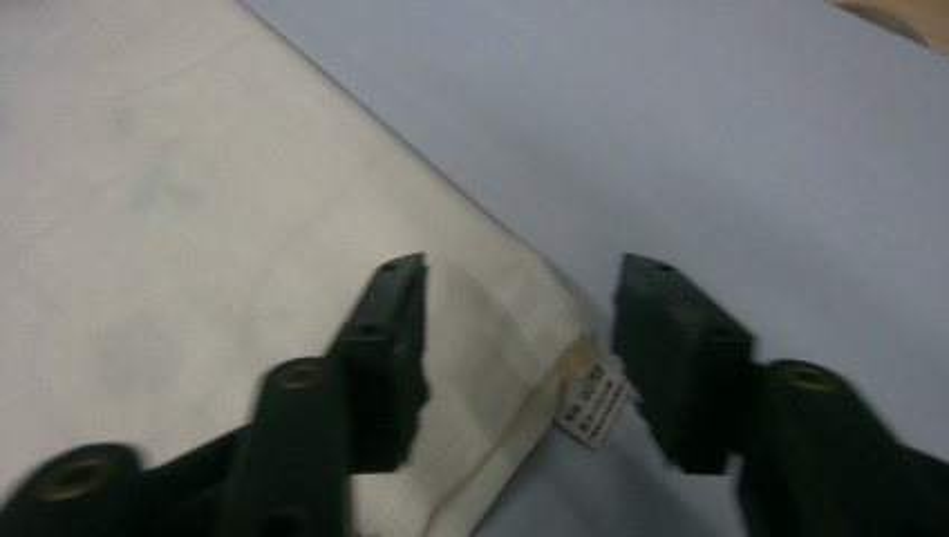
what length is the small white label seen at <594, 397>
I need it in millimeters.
20

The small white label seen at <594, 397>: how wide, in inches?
0.5

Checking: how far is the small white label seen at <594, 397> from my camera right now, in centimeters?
11.9

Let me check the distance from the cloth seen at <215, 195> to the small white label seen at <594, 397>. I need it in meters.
0.124

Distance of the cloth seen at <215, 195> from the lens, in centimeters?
14.8

